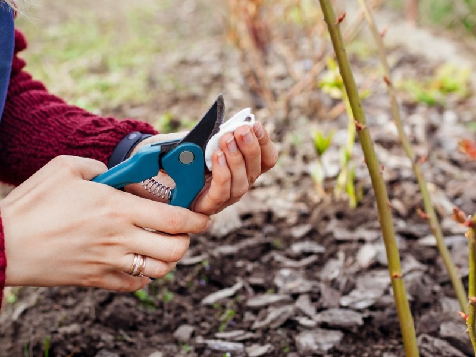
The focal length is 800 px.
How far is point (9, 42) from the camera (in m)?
0.734
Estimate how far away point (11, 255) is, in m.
0.601
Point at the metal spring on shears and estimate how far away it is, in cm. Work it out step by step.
Location: (157, 188)
Edges: (143, 181), (171, 196)
Size in pixels = √((171 − 143)² + (196 − 181)²) = 32 px
Physical size ≈ 2.8 cm
Distance from the camera = focal length × physical size / size in pixels = 800 × 2.8 / 32 = 70.0 cm
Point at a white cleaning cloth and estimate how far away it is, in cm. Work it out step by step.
Location: (228, 128)
Edges: (204, 161), (250, 108)
Size in pixels = √((250 − 204)² + (161 − 108)²) = 70 px
Physical size ≈ 5.6 cm
Distance from the camera = focal length × physical size / size in pixels = 800 × 5.6 / 70 = 64.0 cm
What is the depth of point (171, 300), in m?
0.896
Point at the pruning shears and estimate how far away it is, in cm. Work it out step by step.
Location: (171, 161)
Edges: (115, 187), (223, 118)
Size in pixels = √((223 − 115)² + (187 − 118)²) = 128 px
Physical size ≈ 10.3 cm
Distance from the camera = focal length × physical size / size in pixels = 800 × 10.3 / 128 = 64.4 cm
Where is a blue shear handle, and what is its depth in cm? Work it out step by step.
Location: (132, 168)
Edges: (94, 181), (159, 154)
Size in pixels = √((159 − 94)² + (181 − 154)²) = 70 px
Physical size ≈ 5.7 cm
Distance from the camera = focal length × physical size / size in pixels = 800 × 5.7 / 70 = 65.1 cm
